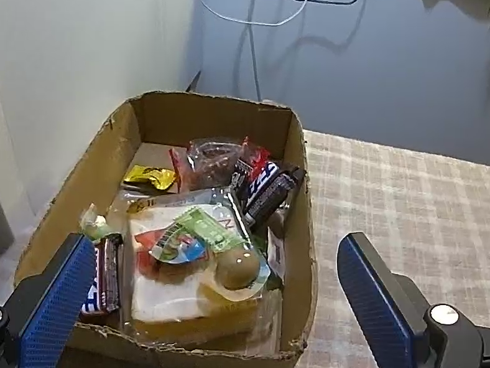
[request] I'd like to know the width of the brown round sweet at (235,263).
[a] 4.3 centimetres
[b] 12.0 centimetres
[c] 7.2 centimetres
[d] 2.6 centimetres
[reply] d
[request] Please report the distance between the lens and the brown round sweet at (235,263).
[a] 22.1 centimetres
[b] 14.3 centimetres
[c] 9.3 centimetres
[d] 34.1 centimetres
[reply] a
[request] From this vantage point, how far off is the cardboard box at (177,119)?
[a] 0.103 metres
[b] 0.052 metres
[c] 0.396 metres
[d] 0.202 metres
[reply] c
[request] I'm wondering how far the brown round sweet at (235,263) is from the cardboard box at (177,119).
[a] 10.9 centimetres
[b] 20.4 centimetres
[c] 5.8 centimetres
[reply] b
